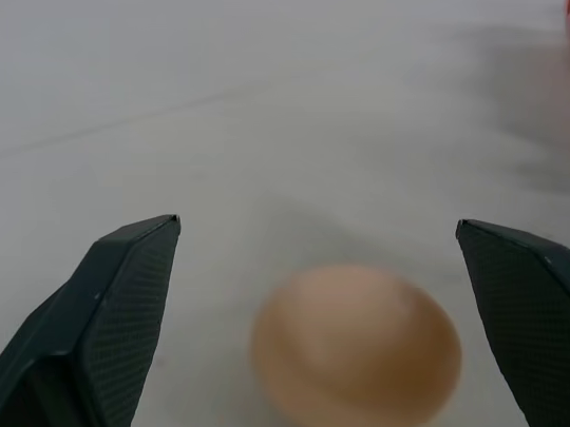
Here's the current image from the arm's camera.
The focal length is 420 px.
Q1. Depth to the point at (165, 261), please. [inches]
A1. That's 3.6 in.

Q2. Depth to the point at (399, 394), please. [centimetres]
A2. Around 8.7 cm.

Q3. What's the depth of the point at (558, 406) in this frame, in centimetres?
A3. Close to 6.5 cm.

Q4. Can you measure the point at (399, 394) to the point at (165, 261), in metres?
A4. It comes to 0.057 m.

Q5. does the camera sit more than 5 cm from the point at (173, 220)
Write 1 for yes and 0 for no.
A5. 1

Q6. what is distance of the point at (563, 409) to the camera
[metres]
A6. I'd say 0.064 m.

